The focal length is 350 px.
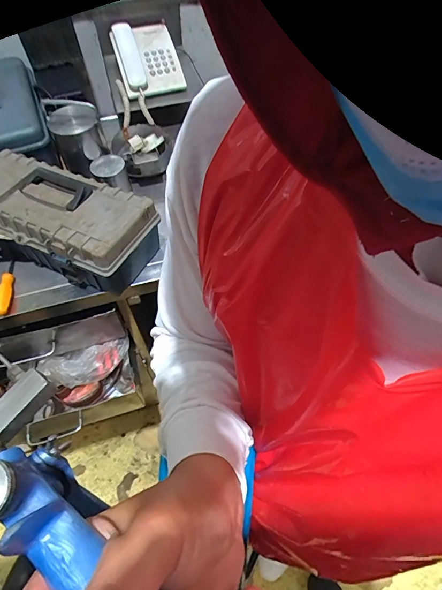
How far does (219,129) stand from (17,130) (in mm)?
706

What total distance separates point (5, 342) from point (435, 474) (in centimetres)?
74.1

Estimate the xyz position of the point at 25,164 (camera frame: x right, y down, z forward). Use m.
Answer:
(-0.363, -0.243, 0.658)

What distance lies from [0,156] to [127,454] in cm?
104.0

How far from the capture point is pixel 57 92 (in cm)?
76.2

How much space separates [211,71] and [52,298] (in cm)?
78.8

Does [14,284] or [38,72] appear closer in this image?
[14,284]

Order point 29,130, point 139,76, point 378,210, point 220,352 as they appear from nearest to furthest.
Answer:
point 378,210 < point 220,352 < point 29,130 < point 139,76

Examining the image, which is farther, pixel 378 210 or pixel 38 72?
pixel 38 72

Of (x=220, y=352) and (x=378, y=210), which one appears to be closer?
(x=378, y=210)

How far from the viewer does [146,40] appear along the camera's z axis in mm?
893

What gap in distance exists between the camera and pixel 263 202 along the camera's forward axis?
212mm

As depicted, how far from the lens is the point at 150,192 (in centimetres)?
82.2

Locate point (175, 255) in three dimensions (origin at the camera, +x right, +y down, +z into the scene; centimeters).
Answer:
(-3.9, -3.4, 30.5)

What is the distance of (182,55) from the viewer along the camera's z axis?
930 mm

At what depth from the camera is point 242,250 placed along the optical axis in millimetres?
225

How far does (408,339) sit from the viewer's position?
0.182m

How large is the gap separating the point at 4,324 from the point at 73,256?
202 millimetres

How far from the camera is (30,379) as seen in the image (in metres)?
0.215

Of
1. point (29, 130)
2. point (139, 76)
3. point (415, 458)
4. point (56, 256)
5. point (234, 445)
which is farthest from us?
point (139, 76)

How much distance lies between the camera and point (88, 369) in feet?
2.600

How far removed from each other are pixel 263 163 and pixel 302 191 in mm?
28

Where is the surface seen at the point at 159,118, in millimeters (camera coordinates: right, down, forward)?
(-150, -431, 868)
